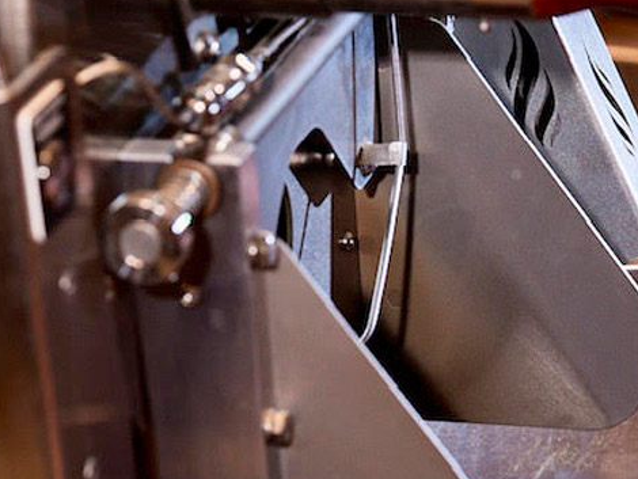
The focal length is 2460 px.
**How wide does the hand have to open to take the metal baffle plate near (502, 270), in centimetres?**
11.3

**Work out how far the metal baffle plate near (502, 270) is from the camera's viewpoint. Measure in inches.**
47.0

